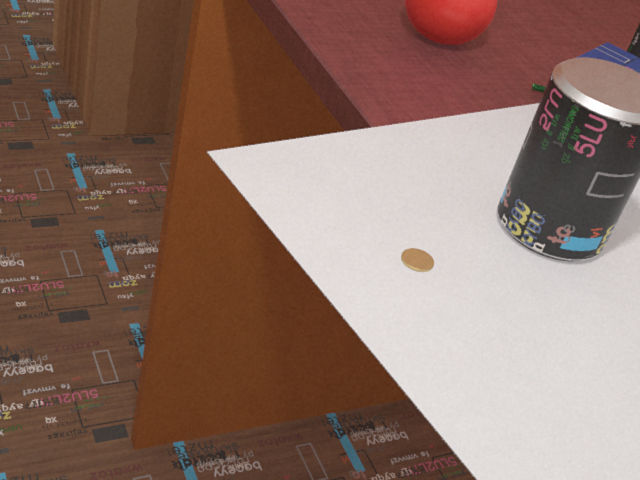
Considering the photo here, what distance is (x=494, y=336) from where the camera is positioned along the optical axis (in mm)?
524

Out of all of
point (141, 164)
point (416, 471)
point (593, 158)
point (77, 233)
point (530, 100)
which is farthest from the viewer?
point (141, 164)

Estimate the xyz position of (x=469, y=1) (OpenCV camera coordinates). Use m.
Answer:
(0.124, -0.198, 0.778)

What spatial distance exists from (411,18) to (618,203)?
307mm

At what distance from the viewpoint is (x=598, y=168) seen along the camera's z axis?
551 mm

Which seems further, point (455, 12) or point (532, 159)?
point (455, 12)

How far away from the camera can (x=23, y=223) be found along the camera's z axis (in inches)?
67.99

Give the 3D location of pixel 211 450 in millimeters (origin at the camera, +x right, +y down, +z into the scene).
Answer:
(-163, 316, 1410)

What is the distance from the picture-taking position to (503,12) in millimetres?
919

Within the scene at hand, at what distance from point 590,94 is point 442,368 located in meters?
0.183

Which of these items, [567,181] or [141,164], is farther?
[141,164]

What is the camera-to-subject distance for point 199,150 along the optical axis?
1.078m

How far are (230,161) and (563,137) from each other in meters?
0.208

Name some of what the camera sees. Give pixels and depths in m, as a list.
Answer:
- can (576, 161): 0.553 m

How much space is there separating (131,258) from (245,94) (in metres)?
0.737

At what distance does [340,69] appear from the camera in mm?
745

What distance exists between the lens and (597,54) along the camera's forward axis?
2.455ft

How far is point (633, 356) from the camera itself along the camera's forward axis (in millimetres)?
537
